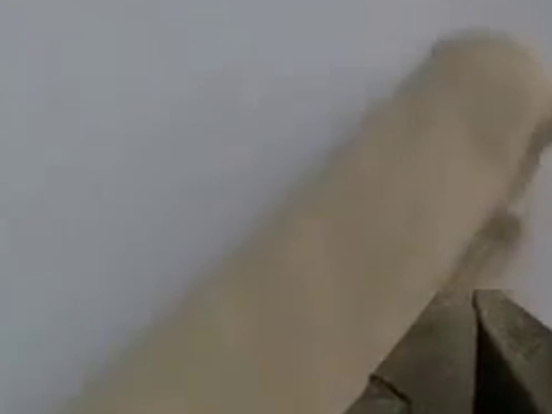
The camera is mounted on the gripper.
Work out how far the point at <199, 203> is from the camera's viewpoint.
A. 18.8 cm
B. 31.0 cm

B.

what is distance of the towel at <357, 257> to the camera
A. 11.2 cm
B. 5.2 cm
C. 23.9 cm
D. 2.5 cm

C.

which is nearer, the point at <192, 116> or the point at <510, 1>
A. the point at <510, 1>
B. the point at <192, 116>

B.

